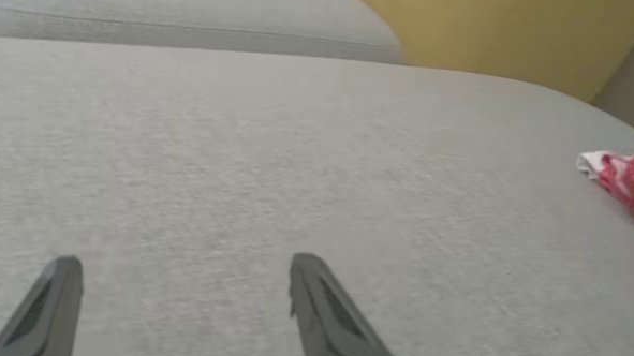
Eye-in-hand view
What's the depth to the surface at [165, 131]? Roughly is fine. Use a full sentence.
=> Seen from the camera, the surface at [165, 131] lies at a depth of 23 cm.
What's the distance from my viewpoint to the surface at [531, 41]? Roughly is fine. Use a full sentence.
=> Judging by eye, the surface at [531, 41] is 72 cm from the camera.
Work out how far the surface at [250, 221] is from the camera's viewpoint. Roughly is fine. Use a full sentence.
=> Relative to the camera, the surface at [250, 221] sits at a depth of 20 cm.
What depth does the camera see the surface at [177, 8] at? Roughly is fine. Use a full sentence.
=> The camera sees the surface at [177, 8] at a depth of 51 cm.
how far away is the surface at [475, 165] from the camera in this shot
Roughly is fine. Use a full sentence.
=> Looking through the camera, the surface at [475, 165] is about 32 cm away.
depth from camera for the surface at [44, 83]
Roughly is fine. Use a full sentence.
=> The camera depth at the surface at [44, 83] is 23 cm.
